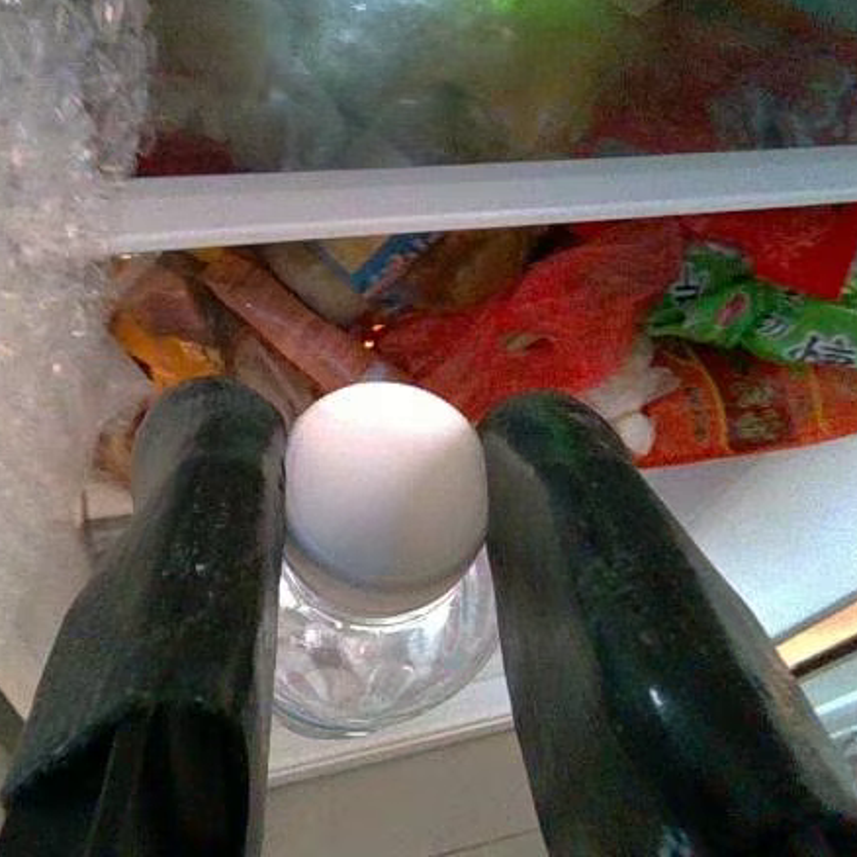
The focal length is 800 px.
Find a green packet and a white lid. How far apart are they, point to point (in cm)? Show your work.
Green packet: pixel (717, 304), depth ≈ 48.0 cm
White lid: pixel (386, 494), depth ≈ 9.1 cm
Difference across the image ≈ 23.8 cm
Depth difference = 48.0 - 9.1 = 38.9 cm
Total distance = sqrt(difference across the image^2 + depth difference^2) = sqrt(23.8^2 + 38.9^2) = 45.6 cm
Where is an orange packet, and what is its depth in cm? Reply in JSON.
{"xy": [738, 405], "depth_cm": 54.6}
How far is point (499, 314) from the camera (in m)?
0.493
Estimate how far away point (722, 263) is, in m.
0.493
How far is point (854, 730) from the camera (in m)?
0.632
